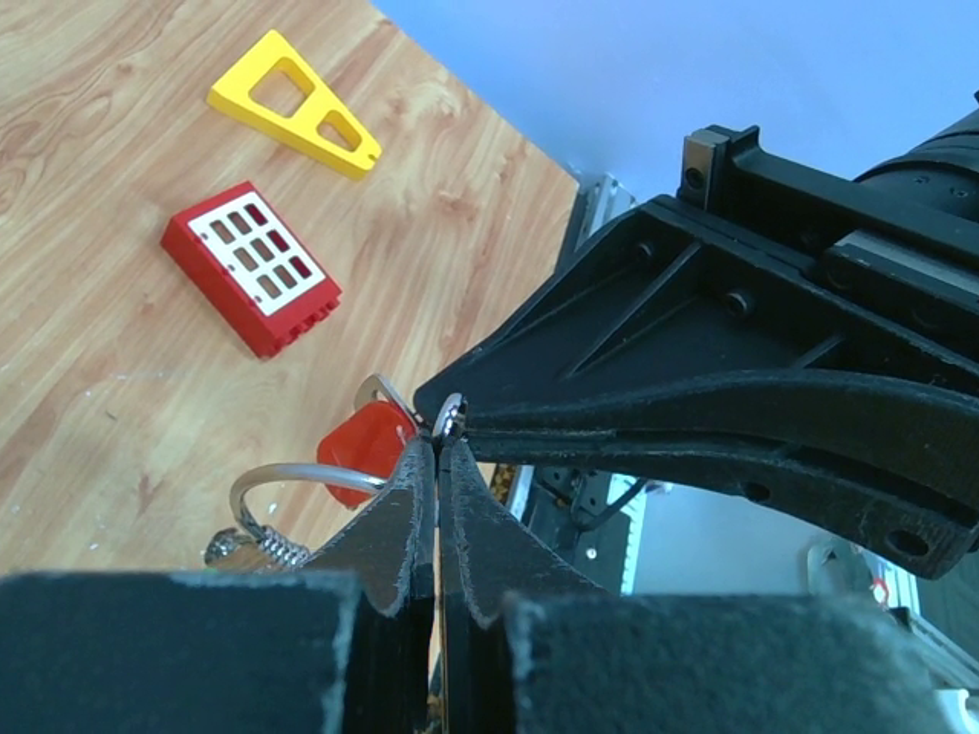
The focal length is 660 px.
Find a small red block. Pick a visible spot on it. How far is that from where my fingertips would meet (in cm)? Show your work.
Where the fingertips would meet: at (438, 450), depth ≈ 14.9 cm
Small red block: at (231, 245), depth ≈ 40.5 cm
Forward = object depth − fingertip depth = 40.5 − 14.9 = 25.6 cm
Right of the fingertips ≈ -12.9 cm
Down from the fingertips ≈ -9.6 cm
Total distance = √(forward² + right² + down²) = √(25.6² + (-12.9)² + (-9.6)²) = 30.2 cm
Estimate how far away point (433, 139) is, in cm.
60.7
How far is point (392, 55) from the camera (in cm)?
61.9
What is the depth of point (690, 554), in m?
0.588
